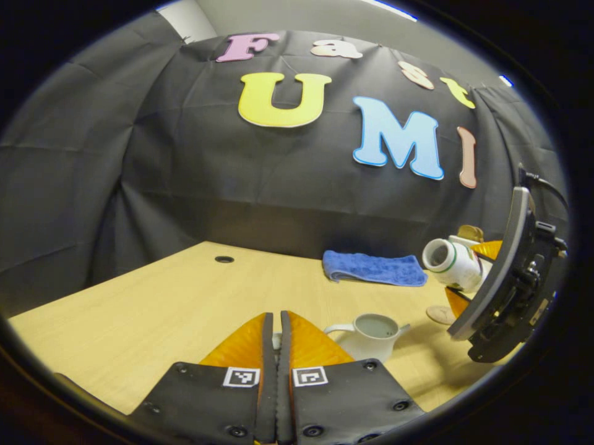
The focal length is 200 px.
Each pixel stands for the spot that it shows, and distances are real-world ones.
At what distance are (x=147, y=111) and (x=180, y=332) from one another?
96.6 centimetres

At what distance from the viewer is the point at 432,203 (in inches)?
25.94

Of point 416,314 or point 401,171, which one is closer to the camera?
point 416,314

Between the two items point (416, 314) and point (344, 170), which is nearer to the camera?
point (416, 314)

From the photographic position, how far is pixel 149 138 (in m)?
0.570

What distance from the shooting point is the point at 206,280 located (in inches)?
15.68

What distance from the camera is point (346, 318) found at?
328 mm

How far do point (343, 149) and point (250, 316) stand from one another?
656mm

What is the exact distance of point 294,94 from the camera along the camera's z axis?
0.650 meters

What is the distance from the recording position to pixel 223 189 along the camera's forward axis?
0.655m

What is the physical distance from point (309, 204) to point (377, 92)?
0.692 metres

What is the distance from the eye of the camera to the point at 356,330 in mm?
199

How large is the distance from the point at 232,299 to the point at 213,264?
0.210 metres

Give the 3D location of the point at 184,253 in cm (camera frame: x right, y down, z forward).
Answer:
(-35.9, 11.5, 54.9)

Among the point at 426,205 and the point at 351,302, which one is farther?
the point at 426,205

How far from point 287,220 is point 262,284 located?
0.304m

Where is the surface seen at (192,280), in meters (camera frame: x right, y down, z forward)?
(-0.235, 0.151, 0.381)

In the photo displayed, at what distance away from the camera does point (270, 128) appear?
64.5 centimetres

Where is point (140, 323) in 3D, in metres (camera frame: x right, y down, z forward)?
(-0.227, 0.174, 0.182)

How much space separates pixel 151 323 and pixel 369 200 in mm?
717

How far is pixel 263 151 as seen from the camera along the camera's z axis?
653 mm
